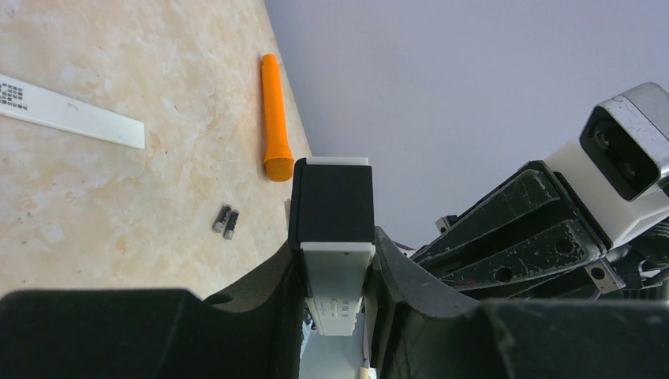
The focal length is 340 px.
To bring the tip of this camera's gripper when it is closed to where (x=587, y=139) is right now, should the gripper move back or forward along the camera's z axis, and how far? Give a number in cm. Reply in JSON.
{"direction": "forward", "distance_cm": 2.8}

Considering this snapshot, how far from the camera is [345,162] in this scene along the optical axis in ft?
0.334

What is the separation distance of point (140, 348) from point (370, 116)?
782 millimetres

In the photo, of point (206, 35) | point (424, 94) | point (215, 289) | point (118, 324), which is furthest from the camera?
point (424, 94)

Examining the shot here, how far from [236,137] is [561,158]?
1.385ft

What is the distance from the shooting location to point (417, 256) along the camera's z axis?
0.201 metres

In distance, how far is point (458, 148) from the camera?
0.778 meters

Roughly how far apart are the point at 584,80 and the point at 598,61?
0.038 meters

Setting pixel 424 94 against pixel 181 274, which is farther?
pixel 424 94

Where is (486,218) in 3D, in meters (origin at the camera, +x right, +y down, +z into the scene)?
(0.084, 0.017, 0.195)

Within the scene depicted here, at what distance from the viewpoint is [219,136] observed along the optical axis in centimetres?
46.3

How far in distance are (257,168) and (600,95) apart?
68.8 centimetres

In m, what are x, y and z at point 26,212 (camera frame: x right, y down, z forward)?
(-0.219, 0.016, 0.235)

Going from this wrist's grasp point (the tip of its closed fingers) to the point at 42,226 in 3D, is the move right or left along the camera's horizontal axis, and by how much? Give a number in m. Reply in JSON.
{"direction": "left", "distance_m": 0.215}

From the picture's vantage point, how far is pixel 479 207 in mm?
199

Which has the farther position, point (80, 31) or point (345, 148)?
point (345, 148)

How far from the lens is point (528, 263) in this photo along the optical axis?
0.178 metres

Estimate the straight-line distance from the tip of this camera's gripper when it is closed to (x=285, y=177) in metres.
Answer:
0.431

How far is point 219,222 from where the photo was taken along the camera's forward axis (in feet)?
1.407

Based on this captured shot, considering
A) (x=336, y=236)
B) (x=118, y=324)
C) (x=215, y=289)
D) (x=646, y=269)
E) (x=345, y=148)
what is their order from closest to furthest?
(x=118, y=324)
(x=336, y=236)
(x=646, y=269)
(x=215, y=289)
(x=345, y=148)

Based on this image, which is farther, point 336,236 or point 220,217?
point 220,217

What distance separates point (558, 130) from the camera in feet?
2.366

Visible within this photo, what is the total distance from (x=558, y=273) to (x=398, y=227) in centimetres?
72.0

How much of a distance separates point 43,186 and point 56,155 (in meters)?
0.027

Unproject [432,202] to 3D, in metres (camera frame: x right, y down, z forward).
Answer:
(0.230, 0.032, 0.845)

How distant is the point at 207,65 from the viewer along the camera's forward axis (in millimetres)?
464

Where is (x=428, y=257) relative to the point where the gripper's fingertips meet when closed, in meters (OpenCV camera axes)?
(0.052, 0.021, 0.050)
